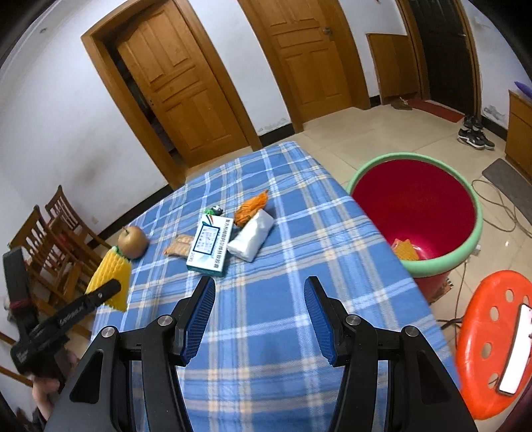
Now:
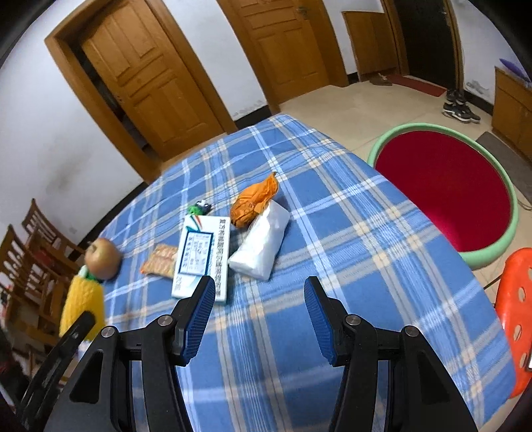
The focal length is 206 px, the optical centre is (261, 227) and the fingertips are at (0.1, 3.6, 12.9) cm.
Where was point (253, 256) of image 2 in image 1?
[243, 244]
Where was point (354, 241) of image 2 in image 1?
[314, 241]
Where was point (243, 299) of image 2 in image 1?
[233, 273]
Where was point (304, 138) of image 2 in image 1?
[300, 163]
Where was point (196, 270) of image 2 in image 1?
[205, 250]
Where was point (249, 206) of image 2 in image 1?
[247, 212]
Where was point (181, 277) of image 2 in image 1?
[194, 253]
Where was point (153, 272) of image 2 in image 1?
[174, 253]
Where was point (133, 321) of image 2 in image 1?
[152, 288]
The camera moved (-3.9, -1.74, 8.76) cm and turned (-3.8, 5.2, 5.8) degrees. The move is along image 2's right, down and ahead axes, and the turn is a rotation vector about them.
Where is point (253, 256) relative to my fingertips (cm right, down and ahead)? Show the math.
Same point in image 1: (243, 244)
Lens distortion: small
With the camera's turn undone = (243, 244) rotated by (3.8, -5.2, -5.8) degrees = (225, 233)
Shift in x = 225 - 253 = -28 px
Pixels from centre = 225 - 261 = -36 px
Depth = (focal length * move right - pixels from centre * move ahead) / shift = (206 * (-3.9) - (-36) * 8.76) / (-28) = (-803.4 - (-315.36)) / (-28) = -488.04 / (-28) = 17.4 cm
Right of the camera = (x - centre x) * depth / focal length = (253 - 261) * 17.4 / 206 = -0.7 cm
Down from the camera = (y - centre y) * depth / focal length = (256 - 227) * 17.4 / 206 = 2.4 cm
Offset = (right, down, depth) - fingertips = (-0.7, 2.4, 17.4) - (0.1, 3.6, 12.9) = (-0.8, -1.2, 4.5) cm
Would closing now pinch that exact spot? no
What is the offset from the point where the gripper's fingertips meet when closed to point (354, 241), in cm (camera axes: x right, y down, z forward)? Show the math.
Same point in image 1: (314, 241)
Lens distortion: too large to triangulate
Depth: about 17.1 cm
Right of the camera: about 8.3 cm
Down from the camera: about 1.3 cm
Offset = (right, down, depth) - fingertips = (8.3, 1.3, 17.1) - (0.1, 3.6, 12.9) = (8.2, -2.3, 4.2) cm
Would closing now pinch that exact spot? no
